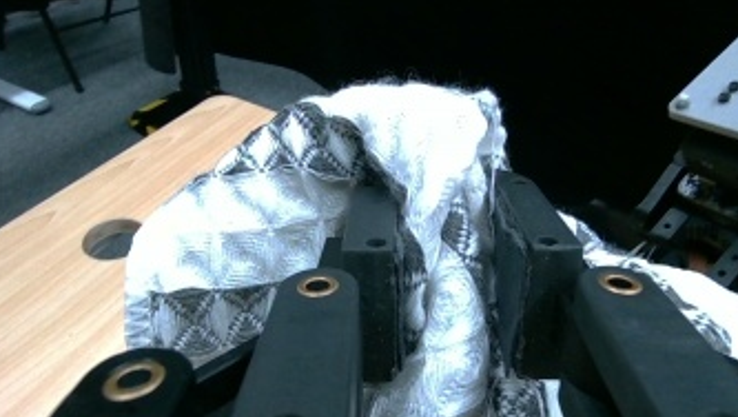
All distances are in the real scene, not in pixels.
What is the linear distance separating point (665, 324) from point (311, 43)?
1.406 meters

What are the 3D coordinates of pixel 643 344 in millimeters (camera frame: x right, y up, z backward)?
(35, -17, -58)

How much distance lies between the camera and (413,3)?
3.272 feet

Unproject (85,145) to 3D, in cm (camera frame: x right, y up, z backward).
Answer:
(-85.1, 18.9, -152.3)

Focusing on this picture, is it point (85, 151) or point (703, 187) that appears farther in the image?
point (85, 151)

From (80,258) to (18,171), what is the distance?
48.99 inches

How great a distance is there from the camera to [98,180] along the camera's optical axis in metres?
0.484

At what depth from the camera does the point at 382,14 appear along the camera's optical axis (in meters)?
1.089

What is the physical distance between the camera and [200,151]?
0.533 m

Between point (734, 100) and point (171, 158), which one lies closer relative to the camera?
point (734, 100)

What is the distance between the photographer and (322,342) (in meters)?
0.061

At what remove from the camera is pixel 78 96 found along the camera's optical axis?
1.712 meters

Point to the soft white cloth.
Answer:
(271, 214)

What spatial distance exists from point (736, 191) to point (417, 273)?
0.682 feet

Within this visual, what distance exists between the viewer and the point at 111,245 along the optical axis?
0.424 m

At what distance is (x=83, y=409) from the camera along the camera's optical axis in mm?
56

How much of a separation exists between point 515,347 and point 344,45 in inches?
48.83

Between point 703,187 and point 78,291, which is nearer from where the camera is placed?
point 703,187
